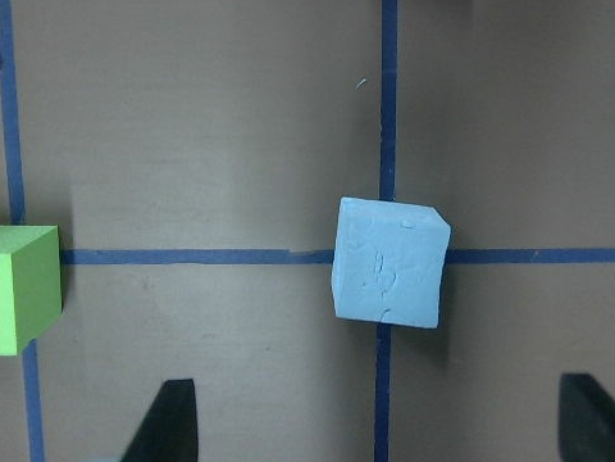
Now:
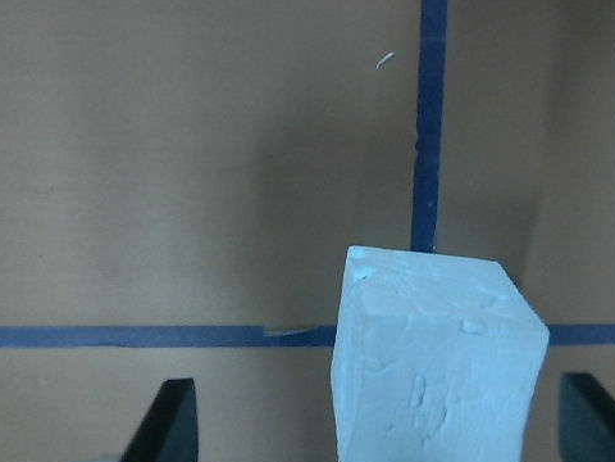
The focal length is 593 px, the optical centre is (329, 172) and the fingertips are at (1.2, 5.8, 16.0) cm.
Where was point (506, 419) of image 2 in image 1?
[429, 280]
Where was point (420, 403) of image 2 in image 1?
[380, 270]
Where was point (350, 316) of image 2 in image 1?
[341, 224]
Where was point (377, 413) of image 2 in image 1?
[356, 276]
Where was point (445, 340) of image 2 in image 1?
[392, 232]
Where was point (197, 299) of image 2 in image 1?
[249, 232]
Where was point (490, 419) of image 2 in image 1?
[420, 280]
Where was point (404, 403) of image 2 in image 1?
[371, 269]
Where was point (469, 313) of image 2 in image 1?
[406, 218]
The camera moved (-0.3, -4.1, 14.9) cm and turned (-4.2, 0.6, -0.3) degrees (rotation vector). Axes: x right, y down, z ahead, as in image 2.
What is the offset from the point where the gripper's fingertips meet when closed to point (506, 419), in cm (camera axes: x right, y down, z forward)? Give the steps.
In image 1: (429, 280)
Lens distortion: small
With the camera's turn undone = (429, 280) rotated by (4.2, -0.6, 0.3) degrees = (421, 236)
Shift in y = 236 - 419 = -183 px
Pixels from centre = 236 - 172 = 64 px
Depth = (focal length · move down - pixels from centre · move ahead) / shift = (593 · (-4.1) - 64 · 14.9) / (-183) = (-2431.3 - 953.6) / (-183) = -3384.9 / (-183) = 18.5 cm
Right of the camera = (x - centre x) · depth / focal length = (506 - 329) · 18.5 / 593 = 5.5 cm
Down from the camera = (y - centre y) · depth / focal length = (419 - 172) · 18.5 / 593 = 7.7 cm
From the fingertips = (right, down, depth) - fingertips = (5.5, 7.7, 18.5) - (1.2, 5.8, 16.0) = (4.3, 1.9, 2.5) cm
Is that point where the fingertips would close? no
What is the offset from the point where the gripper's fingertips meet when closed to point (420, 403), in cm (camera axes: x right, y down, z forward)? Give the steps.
In image 1: (380, 270)
Lens distortion: small
With the camera's turn undone = (380, 270) rotated by (4.2, -0.6, 0.3) degrees = (373, 226)
Shift in y = 226 - 403 = -177 px
Pixels from centre = 226 - 172 = 54 px
Depth = (focal length · move down - pixels from centre · move ahead) / shift = (593 · (-4.1) - 54 · 14.9) / (-177) = (-2431.3 - 804.6) / (-177) = -3235.9 / (-177) = 18.3 cm
Right of the camera = (x - centre x) · depth / focal length = (420 - 329) · 18.3 / 593 = 2.8 cm
Down from the camera = (y - centre y) · depth / focal length = (403 - 172) · 18.3 / 593 = 7.1 cm
From the fingertips = (right, down, depth) - fingertips = (2.8, 7.1, 18.3) - (1.2, 5.8, 16.0) = (1.6, 1.3, 2.3) cm
Is that point where the fingertips would close? no
